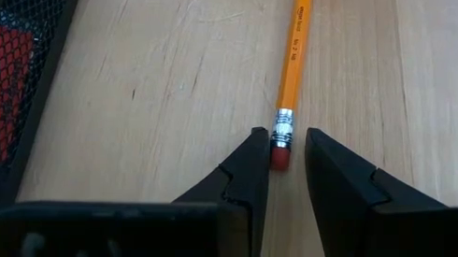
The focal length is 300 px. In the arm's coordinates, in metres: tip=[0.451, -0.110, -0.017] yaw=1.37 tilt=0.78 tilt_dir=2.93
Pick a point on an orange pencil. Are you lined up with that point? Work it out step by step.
Orange pencil: at (281, 153)
Spot straight below the gripper: (280, 144)
Gap right in the image: about -0.001 m
Gap up in the image: about -0.006 m
Image right, in the arm's axes = (cos(yaw), sin(yaw)) = (cos(1.37), sin(1.37)) = (0.199, 0.980)
Image up, in the arm's axes = (-sin(yaw), cos(yaw)) = (-0.980, 0.199)
Move = gap right * image right + gap up * image up = -0.001 * (0.199, 0.980) + (-0.006) * (-0.980, 0.199) = (0.006, -0.002) m
New position = tip + move = (0.451, -0.110) + (0.006, -0.002) = (0.457, -0.112) m
Distance to move = sqrt(0.006^2 + (-0.002)^2) = 0.006 m
Lined up (within 0.02 m)? 0.006 < 0.02, so yes
